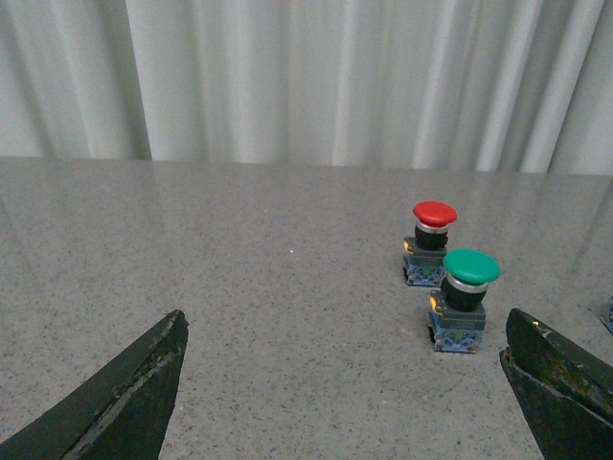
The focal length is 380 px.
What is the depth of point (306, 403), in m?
0.253
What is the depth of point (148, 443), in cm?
8.0
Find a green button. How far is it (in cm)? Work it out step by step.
Location: (469, 265)
Opposite edges: (445, 257), (499, 275)
Size in pixels = √((499 − 445)² + (275 − 257)²) = 57 px
Actual size ≈ 3.7 cm
Distance from the camera = focal length × actual size ÷ size in pixels = 380 × 3.7 ÷ 57 = 24.7 cm
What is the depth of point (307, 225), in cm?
47.5
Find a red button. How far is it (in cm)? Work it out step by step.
Location: (437, 215)
Opposite edges: (415, 214), (456, 214)
Size in pixels = 456 − 415 = 41 px
Actual size ≈ 3.6 cm
Distance from the camera = focal length × actual size ÷ size in pixels = 380 × 3.6 ÷ 41 = 33.4 cm
